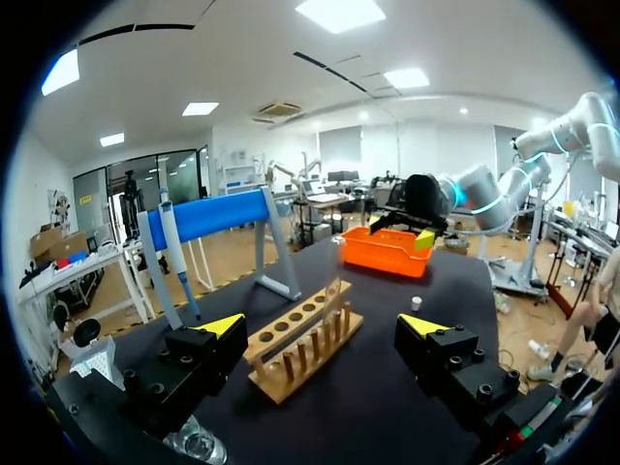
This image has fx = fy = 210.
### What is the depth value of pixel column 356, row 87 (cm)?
approx. 272.1 cm

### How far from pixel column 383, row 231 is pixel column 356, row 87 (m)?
approx. 3.295 m

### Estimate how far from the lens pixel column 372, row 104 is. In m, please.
approx. 3.317 m

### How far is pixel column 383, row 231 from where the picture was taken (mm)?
approx. 707 mm

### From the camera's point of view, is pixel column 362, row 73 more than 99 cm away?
yes

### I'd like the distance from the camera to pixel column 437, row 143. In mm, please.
approx. 4044 mm

